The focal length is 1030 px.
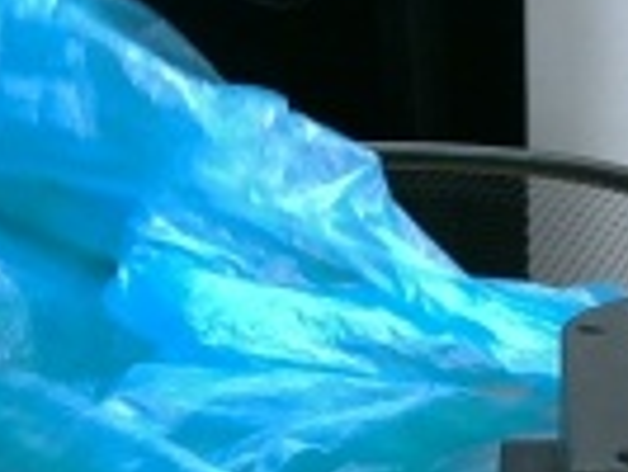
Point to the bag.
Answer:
[35,370]

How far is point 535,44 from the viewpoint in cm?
188.2

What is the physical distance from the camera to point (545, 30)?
6.094 ft

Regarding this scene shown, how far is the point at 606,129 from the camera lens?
180.1 centimetres

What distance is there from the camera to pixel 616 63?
174.3 cm

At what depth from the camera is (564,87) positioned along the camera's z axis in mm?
1851

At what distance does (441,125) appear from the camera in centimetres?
172.2

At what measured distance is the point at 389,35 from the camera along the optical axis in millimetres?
1691
